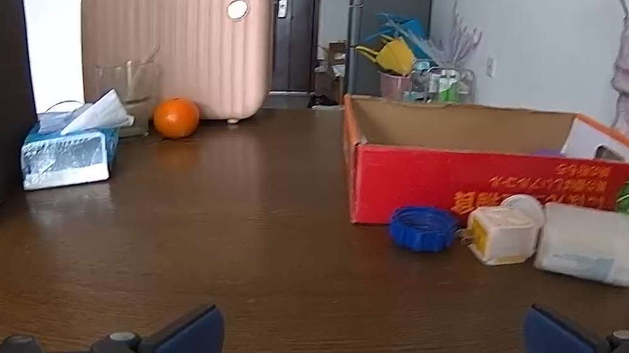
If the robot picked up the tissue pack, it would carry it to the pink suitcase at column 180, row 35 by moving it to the right in the frame.
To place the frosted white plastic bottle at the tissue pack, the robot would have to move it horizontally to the left in the image.
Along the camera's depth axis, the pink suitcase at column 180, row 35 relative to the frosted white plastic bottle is farther.
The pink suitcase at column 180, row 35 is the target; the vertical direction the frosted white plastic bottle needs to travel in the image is up.
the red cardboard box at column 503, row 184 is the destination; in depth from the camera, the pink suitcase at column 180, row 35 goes closer
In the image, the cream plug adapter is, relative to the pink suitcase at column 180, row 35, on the right.
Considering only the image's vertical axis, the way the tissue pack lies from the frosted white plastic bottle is up.
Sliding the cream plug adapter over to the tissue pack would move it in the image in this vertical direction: up.
